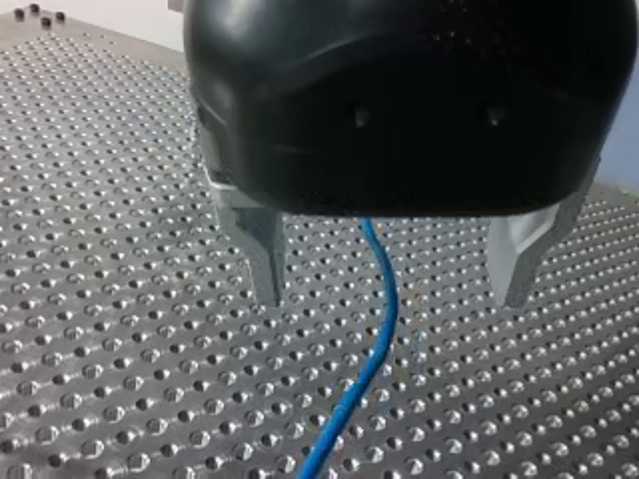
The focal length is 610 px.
camera depth of the surface at <52, 254> (inches): 14
camera depth of the surface at <350, 302> (inches): 15
camera depth of the surface at <206, 352> (inches): 13
camera depth of the surface at <412, 432> (inches): 12
camera depth of the surface at <18, 56> (inches): 23
camera depth of the surface at <602, 390> (inches): 15
the surface at <100, 74> distance to camera (inches): 24
